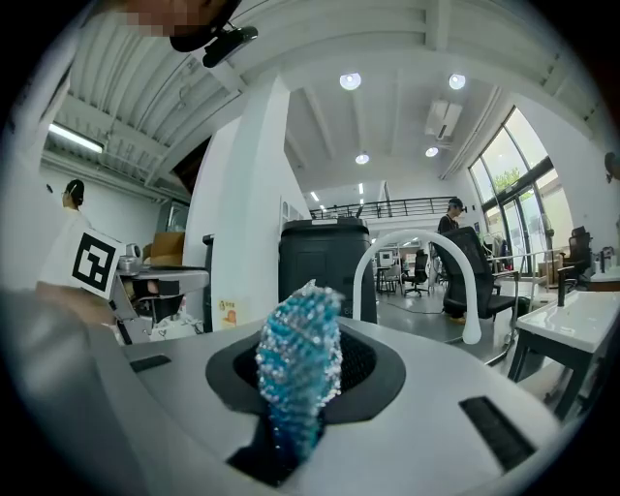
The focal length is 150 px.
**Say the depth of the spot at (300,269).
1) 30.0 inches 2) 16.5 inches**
1

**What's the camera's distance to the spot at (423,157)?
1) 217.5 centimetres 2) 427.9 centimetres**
2

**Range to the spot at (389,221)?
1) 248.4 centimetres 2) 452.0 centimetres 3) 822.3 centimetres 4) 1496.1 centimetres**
2

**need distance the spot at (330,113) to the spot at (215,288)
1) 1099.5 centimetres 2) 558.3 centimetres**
2

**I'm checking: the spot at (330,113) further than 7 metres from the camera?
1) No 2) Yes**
1

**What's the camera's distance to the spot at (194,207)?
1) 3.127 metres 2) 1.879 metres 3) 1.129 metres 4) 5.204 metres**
3

